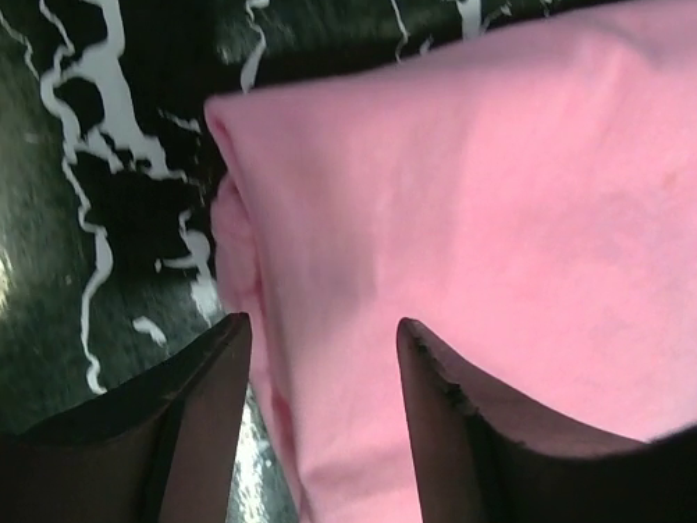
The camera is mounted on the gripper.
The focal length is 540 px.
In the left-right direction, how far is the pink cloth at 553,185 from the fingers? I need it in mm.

Right 70 millimetres

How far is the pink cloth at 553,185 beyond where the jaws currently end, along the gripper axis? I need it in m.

0.043 metres

